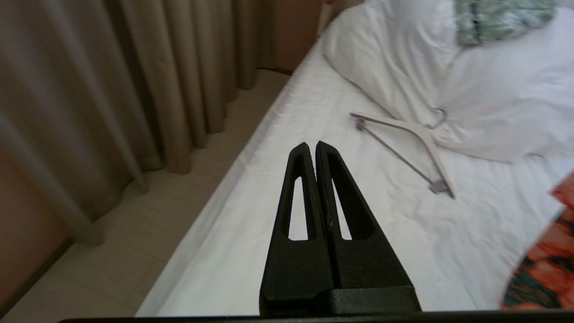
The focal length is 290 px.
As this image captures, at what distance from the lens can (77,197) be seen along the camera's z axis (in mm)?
1108

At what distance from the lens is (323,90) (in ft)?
3.762

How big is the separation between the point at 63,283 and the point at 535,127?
183.1 centimetres

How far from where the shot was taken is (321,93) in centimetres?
113.4

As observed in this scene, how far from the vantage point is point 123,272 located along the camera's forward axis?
1220 mm

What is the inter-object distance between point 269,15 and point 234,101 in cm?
61.4

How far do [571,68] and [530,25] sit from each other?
217 millimetres

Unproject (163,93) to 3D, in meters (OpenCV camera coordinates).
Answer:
(-0.505, -0.288, 1.185)

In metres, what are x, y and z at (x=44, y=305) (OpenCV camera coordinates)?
(-0.943, 0.553, 1.118)

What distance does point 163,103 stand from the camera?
1.225 metres

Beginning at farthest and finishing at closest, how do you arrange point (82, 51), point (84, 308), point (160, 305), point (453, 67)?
point (84, 308) > point (453, 67) > point (82, 51) > point (160, 305)

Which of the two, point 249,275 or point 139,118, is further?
point 139,118

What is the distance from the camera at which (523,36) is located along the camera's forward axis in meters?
0.882

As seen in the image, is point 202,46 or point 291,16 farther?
point 291,16

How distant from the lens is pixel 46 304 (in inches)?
44.11

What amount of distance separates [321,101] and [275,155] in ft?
1.097

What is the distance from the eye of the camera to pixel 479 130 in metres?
0.945

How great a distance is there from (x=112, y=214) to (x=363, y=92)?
128.4 centimetres

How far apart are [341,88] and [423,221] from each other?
60.9 cm

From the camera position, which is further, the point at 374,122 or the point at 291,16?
the point at 291,16

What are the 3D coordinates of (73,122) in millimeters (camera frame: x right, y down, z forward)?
(-680, -133, 915)

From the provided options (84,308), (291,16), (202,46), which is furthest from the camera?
(291,16)

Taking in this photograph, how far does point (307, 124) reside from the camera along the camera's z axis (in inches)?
39.97
